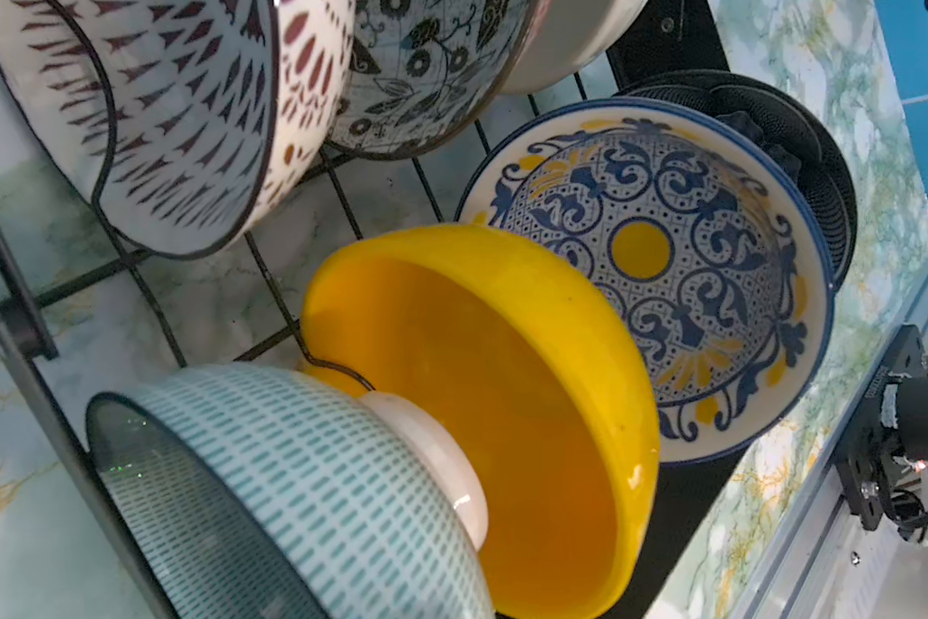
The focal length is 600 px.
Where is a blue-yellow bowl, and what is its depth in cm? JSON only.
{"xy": [711, 275], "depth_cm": 22.4}
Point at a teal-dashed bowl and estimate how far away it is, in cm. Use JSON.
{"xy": [301, 508], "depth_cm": 10.0}
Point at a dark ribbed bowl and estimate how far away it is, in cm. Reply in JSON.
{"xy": [815, 145], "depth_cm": 21.0}
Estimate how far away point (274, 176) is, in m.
0.119
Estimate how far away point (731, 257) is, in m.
0.216
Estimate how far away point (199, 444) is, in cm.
10.3
